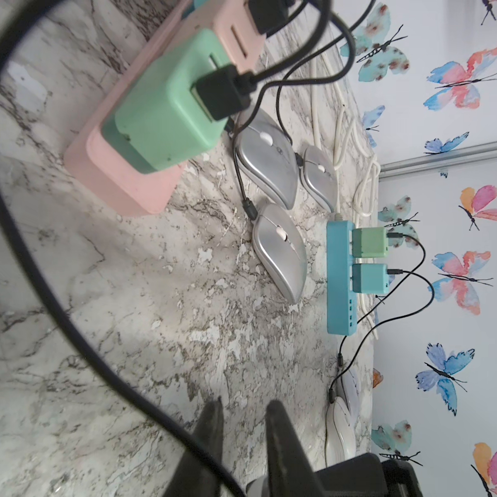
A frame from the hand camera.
(1) Which side of the green charger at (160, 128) do I nudge, right or left, so it ends up farther from the middle of the image?
Solution: Right.
(2) Of the two sideways gaps around the green charger, is the gap to the left border the smaller one?
Solution: Yes.
